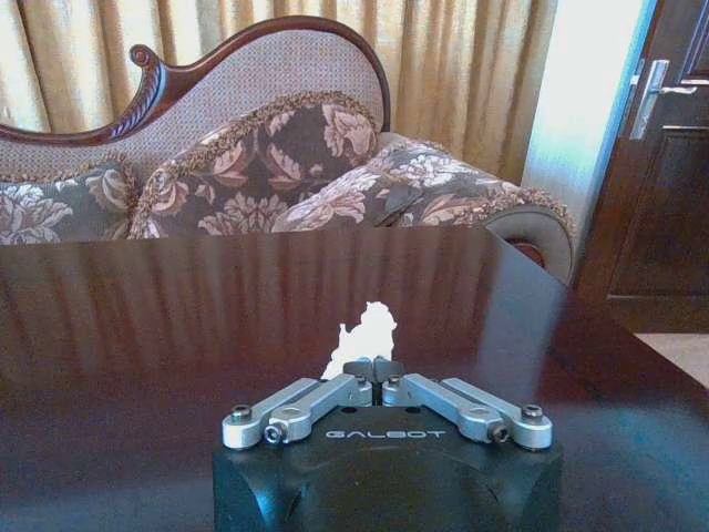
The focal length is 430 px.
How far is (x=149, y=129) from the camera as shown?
4.577ft

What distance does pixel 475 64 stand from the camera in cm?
210.3

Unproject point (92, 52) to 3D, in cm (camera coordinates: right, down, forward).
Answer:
(-102.4, -86.1, 170.8)

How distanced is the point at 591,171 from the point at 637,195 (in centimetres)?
17.5

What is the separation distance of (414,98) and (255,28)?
982 mm

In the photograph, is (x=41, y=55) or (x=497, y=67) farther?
(x=497, y=67)

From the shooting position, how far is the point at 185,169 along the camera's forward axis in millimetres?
1228

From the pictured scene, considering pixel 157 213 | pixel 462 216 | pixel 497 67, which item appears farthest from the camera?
pixel 497 67

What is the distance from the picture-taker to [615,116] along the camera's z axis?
145.3cm

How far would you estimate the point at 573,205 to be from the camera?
167.0cm

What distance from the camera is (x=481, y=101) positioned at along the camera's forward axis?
7.315 ft

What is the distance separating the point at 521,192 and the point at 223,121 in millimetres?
959

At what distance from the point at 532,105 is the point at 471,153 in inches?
15.96

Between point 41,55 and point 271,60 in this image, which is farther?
point 41,55

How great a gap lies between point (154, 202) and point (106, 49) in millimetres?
952

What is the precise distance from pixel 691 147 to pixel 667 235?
12.50 inches

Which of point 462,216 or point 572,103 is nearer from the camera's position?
point 462,216

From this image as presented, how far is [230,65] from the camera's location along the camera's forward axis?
1.38m

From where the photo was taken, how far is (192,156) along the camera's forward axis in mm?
1243

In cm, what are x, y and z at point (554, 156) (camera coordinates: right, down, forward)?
(83.8, -45.8, 176.6)

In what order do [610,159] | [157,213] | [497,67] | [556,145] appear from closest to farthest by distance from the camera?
[157,213] → [610,159] → [556,145] → [497,67]

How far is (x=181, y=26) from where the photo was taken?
1719 mm

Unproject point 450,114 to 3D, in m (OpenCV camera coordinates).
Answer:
(0.504, -0.772, 2.167)
